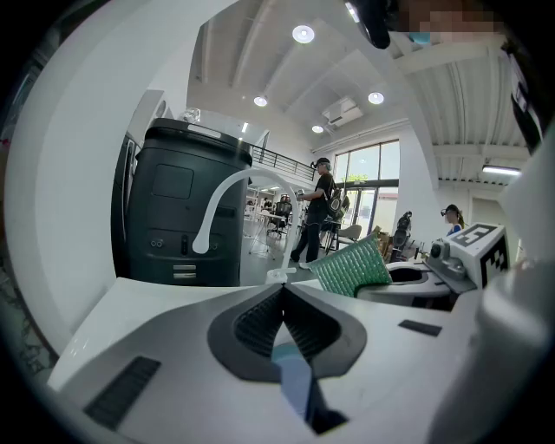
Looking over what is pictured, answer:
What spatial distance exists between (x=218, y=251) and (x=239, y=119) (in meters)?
6.026

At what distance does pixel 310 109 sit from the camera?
440.7 cm

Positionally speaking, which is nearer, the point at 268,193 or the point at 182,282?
the point at 182,282

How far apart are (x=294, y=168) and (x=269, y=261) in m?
5.505

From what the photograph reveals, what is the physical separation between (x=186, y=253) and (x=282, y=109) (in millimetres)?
6641

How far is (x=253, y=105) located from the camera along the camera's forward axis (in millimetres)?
4307

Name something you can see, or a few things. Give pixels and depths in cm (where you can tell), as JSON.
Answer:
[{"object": "dark grey machine", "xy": [178, 218], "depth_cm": 44.7}, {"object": "thin blue plate", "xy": [292, 374]}]

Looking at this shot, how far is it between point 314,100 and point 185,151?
5.740m

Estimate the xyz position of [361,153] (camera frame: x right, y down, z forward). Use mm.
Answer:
(3384, -2799, 4649)

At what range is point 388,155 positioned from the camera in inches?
136.95

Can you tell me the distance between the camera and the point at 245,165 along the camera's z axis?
0.610m

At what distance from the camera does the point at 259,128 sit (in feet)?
16.436

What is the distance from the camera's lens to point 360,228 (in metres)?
2.132

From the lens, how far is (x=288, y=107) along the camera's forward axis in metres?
4.532

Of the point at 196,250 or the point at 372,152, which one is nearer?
the point at 196,250

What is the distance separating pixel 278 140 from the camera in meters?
5.492

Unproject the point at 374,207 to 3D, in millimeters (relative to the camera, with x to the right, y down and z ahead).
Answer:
(3335, -414, 4081)

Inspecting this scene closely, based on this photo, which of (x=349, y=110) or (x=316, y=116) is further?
(x=316, y=116)
